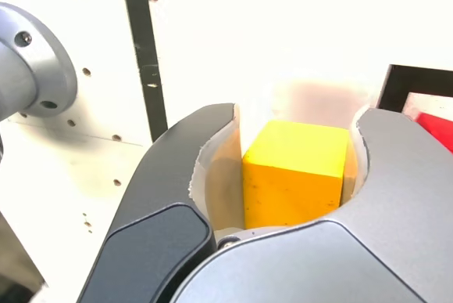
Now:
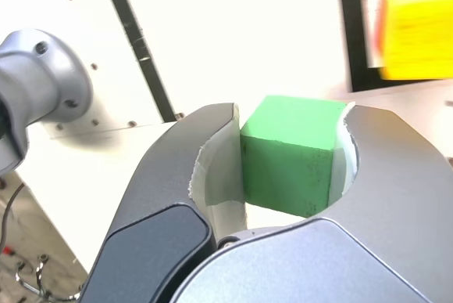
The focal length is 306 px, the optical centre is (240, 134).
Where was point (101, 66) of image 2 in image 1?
[95, 74]
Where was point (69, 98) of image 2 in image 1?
[48, 98]
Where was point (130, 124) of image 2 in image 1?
[115, 137]
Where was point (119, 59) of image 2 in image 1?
[121, 76]
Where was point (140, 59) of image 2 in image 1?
[146, 84]
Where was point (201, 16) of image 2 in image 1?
[233, 70]
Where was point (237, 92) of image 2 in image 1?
[245, 148]
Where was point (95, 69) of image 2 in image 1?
[87, 74]
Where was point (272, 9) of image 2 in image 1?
[311, 91]
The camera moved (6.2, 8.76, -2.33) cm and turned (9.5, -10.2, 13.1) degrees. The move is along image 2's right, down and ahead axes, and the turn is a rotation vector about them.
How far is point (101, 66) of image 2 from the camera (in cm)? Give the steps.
Match in image 1: (95, 74)
Lens distortion: small
Without the rotation = (95, 74) rotated by (-9.5, 10.2, -13.1) degrees = (155, 153)
Disparity in y = 153 - 66 = 87 px
Pixels from centre = 153 - 134 = 19 px
Depth = (focal length × move down - pixels from centre × move ahead) / disparity = (306 × 8.76 - 19 × (-2.33)) / 87 = (2680.56 - (-44.27)) / 87 = 2724.83 / 87 = 31.3 cm
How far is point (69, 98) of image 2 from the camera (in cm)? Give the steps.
Match in image 1: (48, 98)
Lens distortion: small
Without the rotation = (48, 98) rotated by (-9.5, 10.2, -13.1) degrees = (119, 184)
Disparity in y = 184 - 98 = 86 px
Pixels from centre = 184 - 134 = 50 px
Depth = (focal length × move down - pixels from centre × move ahead) / disparity = (306 × 8.76 - 50 × (-2.33)) / 86 = (2680.56 - (-116.5)) / 86 = 2797.06 / 86 = 32.5 cm
